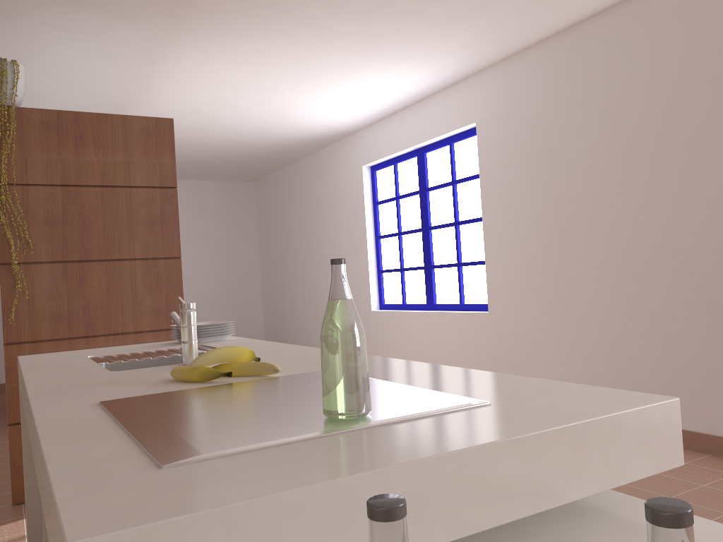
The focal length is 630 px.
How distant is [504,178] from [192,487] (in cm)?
410

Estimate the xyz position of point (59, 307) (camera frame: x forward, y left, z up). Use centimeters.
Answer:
(324, 156, -19)

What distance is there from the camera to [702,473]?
294 cm

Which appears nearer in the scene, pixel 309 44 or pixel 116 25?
pixel 116 25

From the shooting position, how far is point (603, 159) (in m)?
3.73

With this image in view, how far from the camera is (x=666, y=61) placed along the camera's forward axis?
11.0 feet

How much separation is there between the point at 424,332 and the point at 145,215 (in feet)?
8.95

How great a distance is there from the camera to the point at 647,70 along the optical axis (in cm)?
345

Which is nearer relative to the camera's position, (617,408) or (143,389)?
(617,408)

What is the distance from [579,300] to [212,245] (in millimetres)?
5667

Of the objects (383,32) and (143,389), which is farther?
(383,32)

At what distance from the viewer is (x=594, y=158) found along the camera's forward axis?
3779 millimetres

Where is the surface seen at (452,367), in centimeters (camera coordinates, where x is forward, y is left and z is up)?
(137, -20, -21)

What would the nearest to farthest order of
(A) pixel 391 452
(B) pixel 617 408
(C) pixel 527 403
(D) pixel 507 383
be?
(A) pixel 391 452
(B) pixel 617 408
(C) pixel 527 403
(D) pixel 507 383

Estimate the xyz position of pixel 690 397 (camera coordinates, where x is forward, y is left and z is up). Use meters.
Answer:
(3.32, -1.74, -0.67)

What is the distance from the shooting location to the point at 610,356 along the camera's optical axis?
148 inches

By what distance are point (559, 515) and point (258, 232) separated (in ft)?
26.6

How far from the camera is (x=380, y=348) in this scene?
6041 mm

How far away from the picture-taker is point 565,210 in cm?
399

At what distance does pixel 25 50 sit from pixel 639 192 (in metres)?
3.67

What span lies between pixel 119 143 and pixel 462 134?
2667 millimetres

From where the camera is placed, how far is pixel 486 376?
1.22 meters

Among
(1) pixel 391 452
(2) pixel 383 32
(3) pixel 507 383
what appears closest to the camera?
(1) pixel 391 452
